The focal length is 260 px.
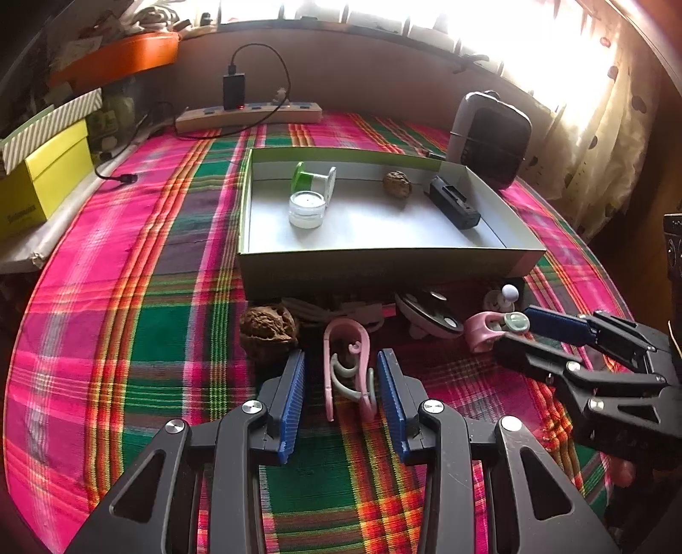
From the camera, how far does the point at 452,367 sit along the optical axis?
0.456 ft

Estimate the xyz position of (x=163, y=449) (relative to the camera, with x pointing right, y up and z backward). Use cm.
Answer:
(-5.1, -4.6, -5.2)

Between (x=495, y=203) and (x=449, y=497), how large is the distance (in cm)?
27.1

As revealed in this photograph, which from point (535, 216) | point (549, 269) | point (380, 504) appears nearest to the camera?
point (380, 504)

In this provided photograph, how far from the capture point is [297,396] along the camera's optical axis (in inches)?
3.66

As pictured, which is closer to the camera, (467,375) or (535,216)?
(467,375)

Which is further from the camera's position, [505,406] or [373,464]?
[505,406]

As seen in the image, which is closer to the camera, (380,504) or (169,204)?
(380,504)

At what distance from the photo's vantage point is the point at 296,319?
0.130m

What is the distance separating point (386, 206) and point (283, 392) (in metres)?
0.193

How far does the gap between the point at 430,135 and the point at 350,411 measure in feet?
1.847

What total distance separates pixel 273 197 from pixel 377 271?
0.124m

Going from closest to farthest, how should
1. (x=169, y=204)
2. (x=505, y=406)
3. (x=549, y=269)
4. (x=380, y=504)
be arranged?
(x=380, y=504), (x=505, y=406), (x=169, y=204), (x=549, y=269)

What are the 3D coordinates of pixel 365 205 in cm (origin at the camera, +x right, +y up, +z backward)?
(2.2, 7.5, -22.5)

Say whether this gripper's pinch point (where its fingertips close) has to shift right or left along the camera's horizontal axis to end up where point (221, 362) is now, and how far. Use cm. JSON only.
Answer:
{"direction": "left", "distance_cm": 6.1}

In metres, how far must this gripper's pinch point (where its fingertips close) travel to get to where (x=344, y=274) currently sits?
0.045

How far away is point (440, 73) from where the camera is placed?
43.2 centimetres

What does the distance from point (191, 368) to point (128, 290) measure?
8.0 cm

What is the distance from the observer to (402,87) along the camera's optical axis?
464mm

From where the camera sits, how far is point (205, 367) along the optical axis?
0.387 ft

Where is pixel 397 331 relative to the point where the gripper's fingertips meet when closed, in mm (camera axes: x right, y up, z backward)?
(33, 10, -19)

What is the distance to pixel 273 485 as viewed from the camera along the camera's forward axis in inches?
3.50

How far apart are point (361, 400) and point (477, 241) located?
19.1 centimetres

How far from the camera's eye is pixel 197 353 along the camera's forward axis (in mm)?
121

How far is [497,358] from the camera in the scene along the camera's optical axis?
12.1 centimetres

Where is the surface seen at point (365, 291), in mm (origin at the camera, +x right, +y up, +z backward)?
(14, -1, -156)

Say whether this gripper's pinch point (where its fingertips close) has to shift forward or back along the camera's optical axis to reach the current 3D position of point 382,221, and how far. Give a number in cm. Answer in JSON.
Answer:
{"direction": "forward", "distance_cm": 8.3}
